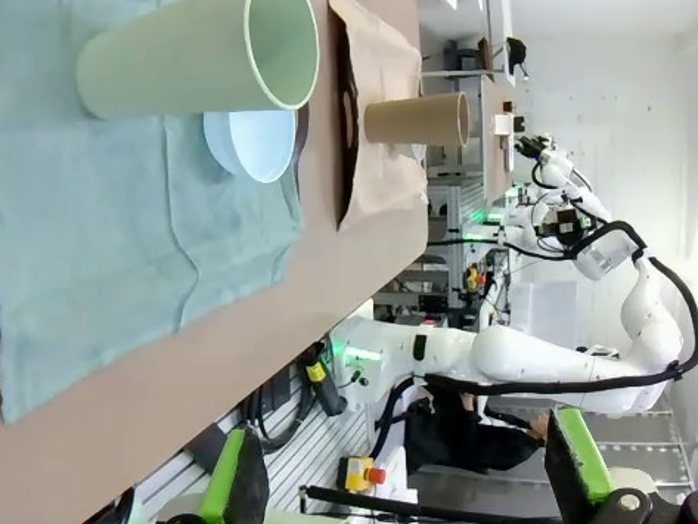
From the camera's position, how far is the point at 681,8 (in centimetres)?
330.7

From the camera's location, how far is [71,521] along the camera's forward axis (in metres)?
0.34

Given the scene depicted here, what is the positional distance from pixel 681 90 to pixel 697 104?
0.956 feet

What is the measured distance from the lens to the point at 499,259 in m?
3.10

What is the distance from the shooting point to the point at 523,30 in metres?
4.31

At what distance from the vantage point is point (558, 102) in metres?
4.37

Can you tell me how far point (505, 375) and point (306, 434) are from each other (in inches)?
16.41

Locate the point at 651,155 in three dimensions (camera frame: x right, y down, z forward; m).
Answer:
(2.647, -0.920, 4.130)

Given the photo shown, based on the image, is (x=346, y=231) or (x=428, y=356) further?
(x=428, y=356)

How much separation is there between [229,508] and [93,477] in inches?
13.13

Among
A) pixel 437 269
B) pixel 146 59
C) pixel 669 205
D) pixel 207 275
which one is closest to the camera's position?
pixel 146 59

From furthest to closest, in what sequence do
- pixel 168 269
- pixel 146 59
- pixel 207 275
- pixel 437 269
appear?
pixel 437 269
pixel 207 275
pixel 168 269
pixel 146 59

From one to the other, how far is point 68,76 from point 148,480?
49.6 centimetres

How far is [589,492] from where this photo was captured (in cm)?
9.3

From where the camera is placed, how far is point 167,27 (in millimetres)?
279

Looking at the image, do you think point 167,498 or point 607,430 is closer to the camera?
point 167,498

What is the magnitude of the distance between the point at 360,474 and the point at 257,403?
457 millimetres

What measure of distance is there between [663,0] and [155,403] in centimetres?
439.6

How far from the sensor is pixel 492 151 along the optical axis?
8.350 feet

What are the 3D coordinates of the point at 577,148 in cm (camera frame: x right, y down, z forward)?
(203.9, -100.9, 442.7)

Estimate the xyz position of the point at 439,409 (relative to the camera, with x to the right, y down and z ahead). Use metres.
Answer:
(0.478, 0.796, 2.791)

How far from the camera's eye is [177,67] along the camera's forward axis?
0.926 ft

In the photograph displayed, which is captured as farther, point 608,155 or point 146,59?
point 608,155
